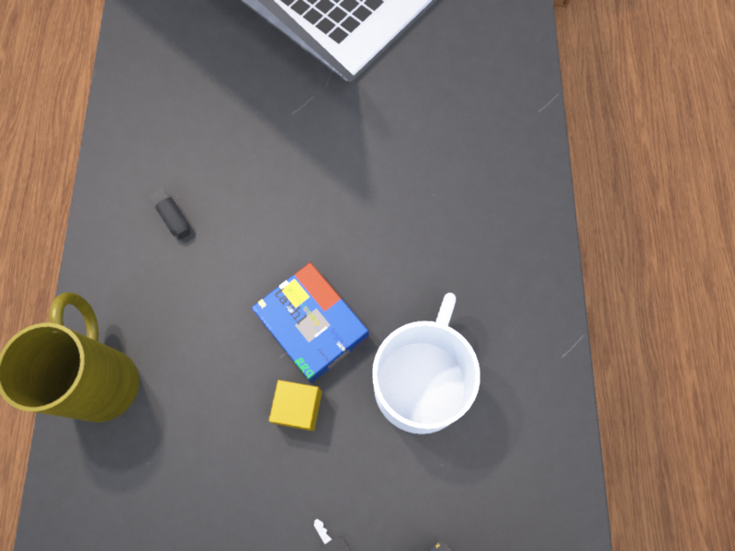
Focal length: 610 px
From this vantage point, how far off is the cube located at (295, 405)? No need to be exact. Don't use digits.
five hundred fourteen millimetres

For point (597, 121) and the box located at (310, 321), which is farther from the camera?
point (597, 121)

what is distance of the mug located at (425, 374) to the camera
No need to be exact. Don't use digits.
five hundred fifty-one millimetres

Distance of the plug located at (170, 214) from the lens? No need to be exact. Don't use digits.
five hundred eighty-eight millimetres

What's the extra depth of point (325, 6) beyond point (299, 299)? No need to be exact. Don't use digits.
one hundred fourteen millimetres

Let me check the distance from the mug located at (425, 374) to point (277, 403). No need to be exact. Don't use digits.
one hundred thirty-five millimetres

Tell me the distance from the viewpoint to point (277, 403). No need to be exact. Don't use digits.
five hundred fifteen millimetres

Point (44, 320) is how far from the camera? No need to be exact. Don't use digits.
one thousand five hundred thirty-eight millimetres

